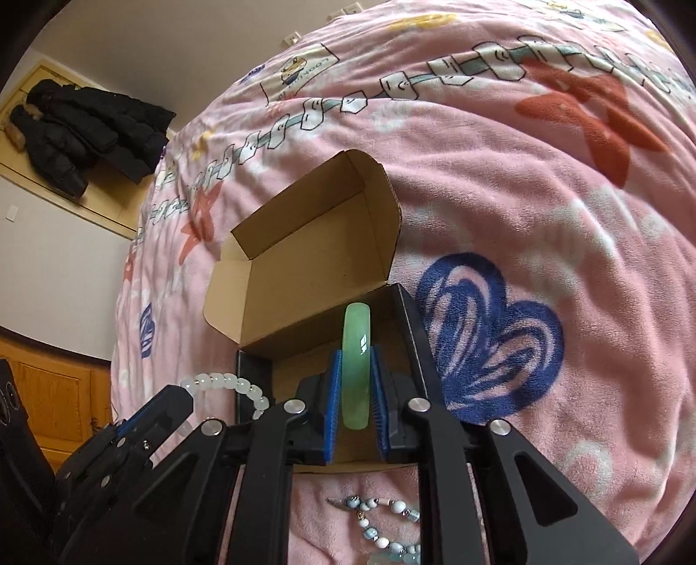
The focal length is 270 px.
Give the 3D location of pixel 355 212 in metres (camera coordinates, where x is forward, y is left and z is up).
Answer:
(0.208, -0.004, 0.060)

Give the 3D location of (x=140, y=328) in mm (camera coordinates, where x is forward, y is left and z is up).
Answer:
(427, 437, -86)

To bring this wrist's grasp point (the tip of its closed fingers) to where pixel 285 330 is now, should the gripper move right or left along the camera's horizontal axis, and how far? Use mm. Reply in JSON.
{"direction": "left", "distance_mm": 49}

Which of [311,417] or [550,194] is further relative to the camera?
[550,194]

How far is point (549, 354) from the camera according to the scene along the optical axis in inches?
4.90

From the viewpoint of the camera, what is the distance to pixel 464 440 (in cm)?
6.2

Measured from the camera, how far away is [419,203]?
0.598ft

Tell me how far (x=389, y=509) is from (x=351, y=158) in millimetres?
270

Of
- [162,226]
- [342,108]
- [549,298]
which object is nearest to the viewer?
[549,298]

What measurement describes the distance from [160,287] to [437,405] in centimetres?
50.6

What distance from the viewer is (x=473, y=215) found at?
0.536 feet

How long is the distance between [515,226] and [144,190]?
1990 millimetres

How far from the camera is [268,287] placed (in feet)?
0.761

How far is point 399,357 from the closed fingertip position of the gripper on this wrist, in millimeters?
52

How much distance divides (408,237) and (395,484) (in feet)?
0.586

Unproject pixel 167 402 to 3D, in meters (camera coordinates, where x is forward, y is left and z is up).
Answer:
(0.104, 0.093, -0.059)

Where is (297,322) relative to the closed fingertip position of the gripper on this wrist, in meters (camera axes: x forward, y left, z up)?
(0.057, 0.039, 0.011)

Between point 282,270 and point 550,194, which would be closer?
point 550,194

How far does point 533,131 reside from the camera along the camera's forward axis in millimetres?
154

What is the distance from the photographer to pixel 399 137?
0.700ft

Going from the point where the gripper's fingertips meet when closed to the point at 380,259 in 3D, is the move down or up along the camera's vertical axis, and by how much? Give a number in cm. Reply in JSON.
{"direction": "up", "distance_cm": 5.4}

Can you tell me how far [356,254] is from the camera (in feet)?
0.616

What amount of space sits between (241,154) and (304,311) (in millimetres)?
310

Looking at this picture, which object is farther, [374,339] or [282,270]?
[282,270]

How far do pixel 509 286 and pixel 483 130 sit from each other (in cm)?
13.4

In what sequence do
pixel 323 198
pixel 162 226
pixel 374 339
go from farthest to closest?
1. pixel 162 226
2. pixel 323 198
3. pixel 374 339

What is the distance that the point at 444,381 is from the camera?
0.155 m
